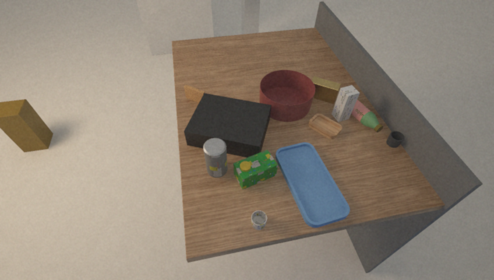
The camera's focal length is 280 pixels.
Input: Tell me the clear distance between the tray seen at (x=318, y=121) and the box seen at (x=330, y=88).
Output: approximately 9.6 cm
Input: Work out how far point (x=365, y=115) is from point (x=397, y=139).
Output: approximately 13.4 cm
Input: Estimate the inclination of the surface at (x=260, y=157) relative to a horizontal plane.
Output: approximately 0°
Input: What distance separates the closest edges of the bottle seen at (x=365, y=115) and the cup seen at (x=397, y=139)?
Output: approximately 3.3 cm
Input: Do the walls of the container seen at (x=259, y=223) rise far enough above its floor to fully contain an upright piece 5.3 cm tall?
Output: no
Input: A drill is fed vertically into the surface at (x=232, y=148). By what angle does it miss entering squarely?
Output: approximately 90°
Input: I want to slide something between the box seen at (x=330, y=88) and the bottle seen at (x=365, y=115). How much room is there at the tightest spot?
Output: approximately 3.0 cm
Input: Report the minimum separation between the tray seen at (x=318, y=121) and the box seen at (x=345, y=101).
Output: approximately 2.5 cm
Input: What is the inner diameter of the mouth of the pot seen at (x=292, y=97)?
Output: approximately 20.3 cm
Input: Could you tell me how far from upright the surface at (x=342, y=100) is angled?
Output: approximately 0°
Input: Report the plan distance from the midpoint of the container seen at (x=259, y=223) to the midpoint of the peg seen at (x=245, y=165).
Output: approximately 15.3 cm
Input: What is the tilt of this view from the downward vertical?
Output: approximately 40°
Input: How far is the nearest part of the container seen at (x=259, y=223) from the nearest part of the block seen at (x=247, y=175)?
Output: approximately 9.3 cm
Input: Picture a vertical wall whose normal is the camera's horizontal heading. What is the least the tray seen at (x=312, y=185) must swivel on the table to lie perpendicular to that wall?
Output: approximately 18°
